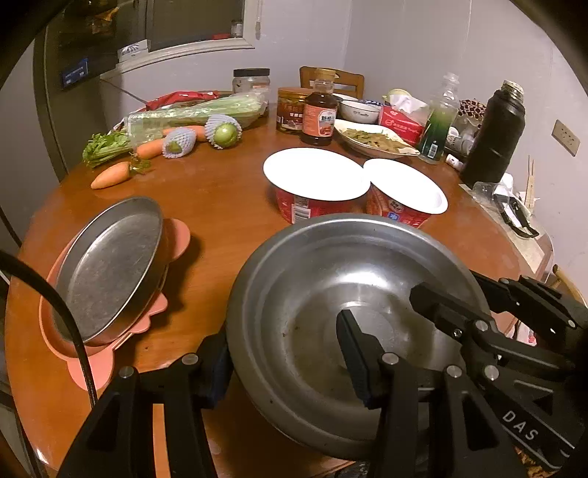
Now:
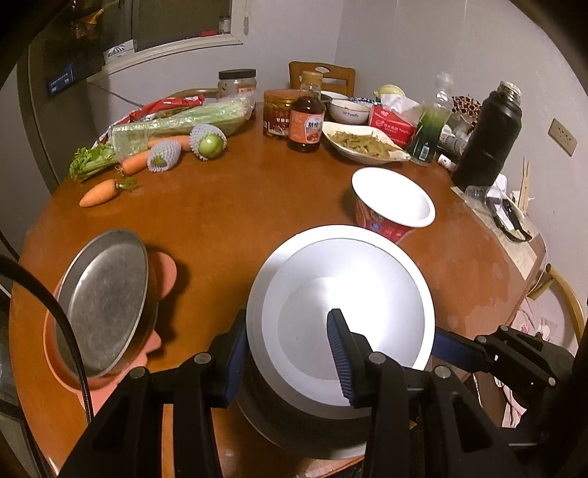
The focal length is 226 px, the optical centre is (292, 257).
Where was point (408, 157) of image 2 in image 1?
[417, 153]
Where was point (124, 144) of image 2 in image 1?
[139, 131]
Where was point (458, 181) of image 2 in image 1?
[465, 179]
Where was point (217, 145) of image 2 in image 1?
[232, 134]
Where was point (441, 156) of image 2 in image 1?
[449, 156]
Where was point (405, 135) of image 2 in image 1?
[414, 134]
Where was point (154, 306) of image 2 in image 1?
[163, 269]
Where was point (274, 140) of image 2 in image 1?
[287, 134]
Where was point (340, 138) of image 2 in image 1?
[352, 134]
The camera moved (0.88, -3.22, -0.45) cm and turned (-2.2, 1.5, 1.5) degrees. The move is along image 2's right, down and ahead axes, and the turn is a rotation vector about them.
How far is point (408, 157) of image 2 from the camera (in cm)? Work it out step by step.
Match in image 1: (417, 153)
Lens distortion: too large to triangulate
Estimated depth ≈ 36.2 cm
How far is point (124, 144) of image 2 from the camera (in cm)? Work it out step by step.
Match in image 1: (139, 131)
Lens distortion: too large to triangulate
Estimated depth ≈ 29.8 cm
